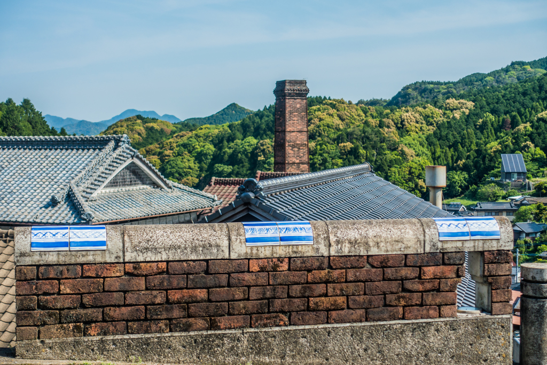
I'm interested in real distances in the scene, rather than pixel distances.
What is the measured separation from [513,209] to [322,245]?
65265 millimetres

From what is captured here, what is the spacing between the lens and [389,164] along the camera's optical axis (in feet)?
227

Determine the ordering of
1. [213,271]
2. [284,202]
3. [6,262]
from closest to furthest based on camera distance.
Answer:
[213,271]
[6,262]
[284,202]

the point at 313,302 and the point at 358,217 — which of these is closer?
the point at 313,302

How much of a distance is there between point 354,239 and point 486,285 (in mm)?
1132

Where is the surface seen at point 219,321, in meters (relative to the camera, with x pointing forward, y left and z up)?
(3.24, 0.38, -0.99)

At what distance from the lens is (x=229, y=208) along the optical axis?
692 cm

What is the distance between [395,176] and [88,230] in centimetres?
6737

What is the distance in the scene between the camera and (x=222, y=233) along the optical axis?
3.21 m

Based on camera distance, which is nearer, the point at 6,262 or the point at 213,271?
the point at 213,271

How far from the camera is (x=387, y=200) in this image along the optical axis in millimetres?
10570

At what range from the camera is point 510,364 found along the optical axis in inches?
137

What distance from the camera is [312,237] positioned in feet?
10.8

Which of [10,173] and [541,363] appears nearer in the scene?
[541,363]

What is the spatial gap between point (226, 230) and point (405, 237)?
131 centimetres

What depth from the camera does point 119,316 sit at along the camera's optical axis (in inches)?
123

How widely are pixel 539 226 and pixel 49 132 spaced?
59.2 m

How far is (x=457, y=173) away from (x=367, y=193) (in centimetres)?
7416

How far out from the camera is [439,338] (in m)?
3.46

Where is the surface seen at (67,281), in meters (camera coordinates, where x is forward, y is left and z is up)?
(3.04, 1.38, -0.66)

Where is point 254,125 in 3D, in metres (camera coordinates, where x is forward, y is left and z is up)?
(79.06, 3.29, 9.83)

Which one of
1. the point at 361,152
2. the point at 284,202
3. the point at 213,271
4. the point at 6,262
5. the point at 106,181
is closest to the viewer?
the point at 213,271

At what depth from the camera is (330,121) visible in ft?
234
